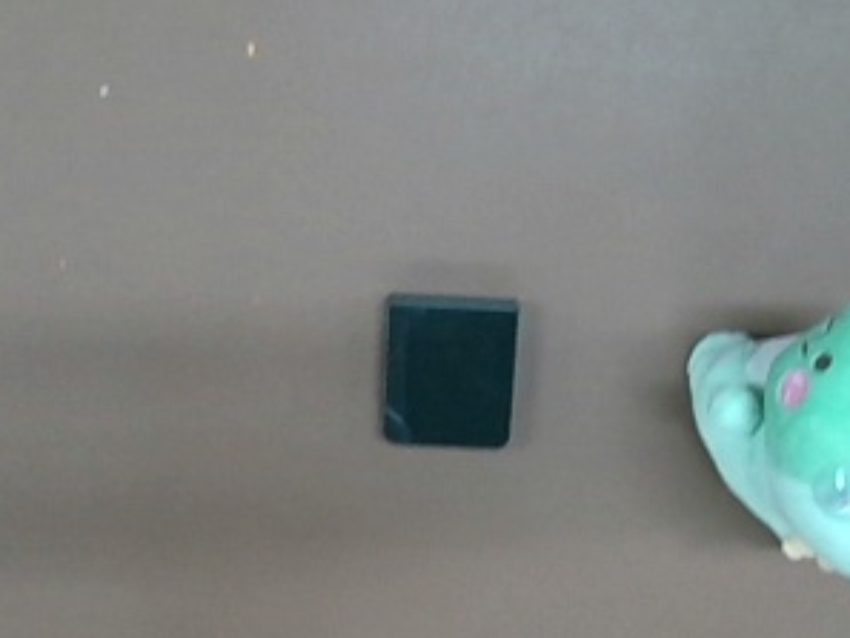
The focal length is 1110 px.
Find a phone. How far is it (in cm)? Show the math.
Position in the image: (447, 370)
Edge pixels: (445, 448), (453, 297)
Apparent span = sqrt((453 - 445)^2 + (448 - 297)^2) = 151 px
Physical span: about 8.5 cm
Depth = focal length * physical span / apparent span = 1110 * 8.5 / 151 = 62.5 cm
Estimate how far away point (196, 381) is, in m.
0.64
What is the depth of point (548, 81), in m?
0.58
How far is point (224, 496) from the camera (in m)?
0.65
